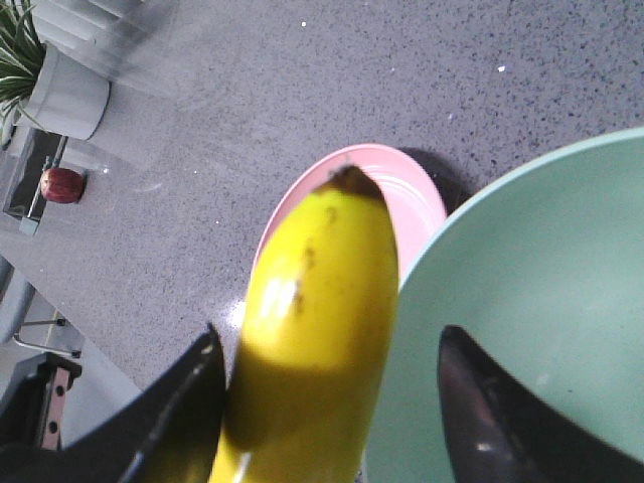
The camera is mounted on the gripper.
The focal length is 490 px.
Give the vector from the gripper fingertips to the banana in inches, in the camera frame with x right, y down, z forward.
(0.0, -0.8, -0.7)

